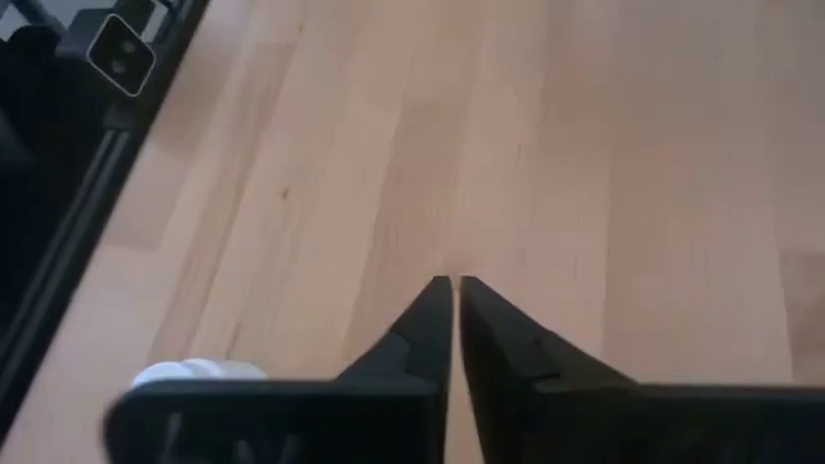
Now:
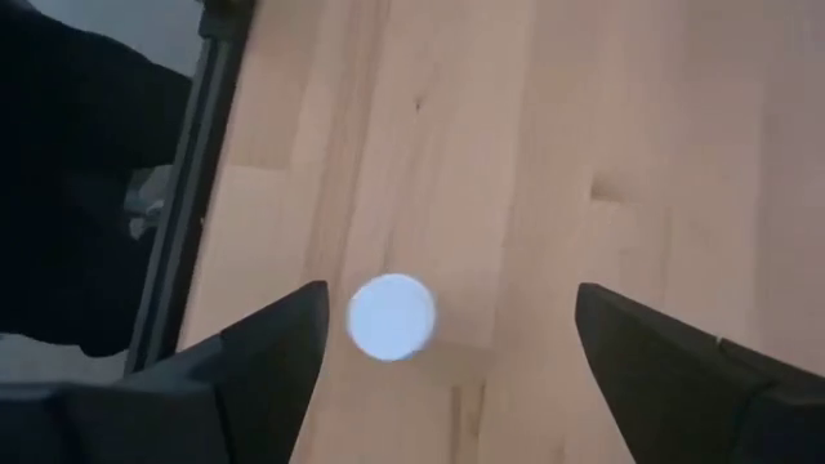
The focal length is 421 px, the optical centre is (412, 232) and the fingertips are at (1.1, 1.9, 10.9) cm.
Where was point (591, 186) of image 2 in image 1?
[441, 268]
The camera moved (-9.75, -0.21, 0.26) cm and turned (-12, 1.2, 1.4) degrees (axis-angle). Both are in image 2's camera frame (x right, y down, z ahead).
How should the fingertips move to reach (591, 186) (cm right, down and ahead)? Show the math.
Match in image 1: (441, 268)
Lens distortion: small
Without the rotation = (441, 268) rotated by (12, -1.2, -1.4) degrees = (432, 179)
Parallax in x = 432 - 591 = -159 px
Pixels from centre = 432 - 412 = 20 px
Depth = (focal length * move right - pixels from centre * move ahead) / parallax = (421 * (-9.75) - 20 * 0.26) / (-159) = (-4104.75 - 5.2) / (-159) = -4109.95 / (-159) = 25.8 cm
Right of the camera = (x - centre x) * depth / focal length = (591 - 412) * 25.8 / 421 = 11.0 cm
Down from the camera = (y - centre y) * depth / focal length = (186 - 232) * 25.8 / 421 = -2.8 cm
Offset = (right, down, depth) - fingertips = (11.0, -2.8, 25.8) - (1.1, 1.9, 10.9) = (9.9, -4.7, 14.9) cm
Between the fingers? no
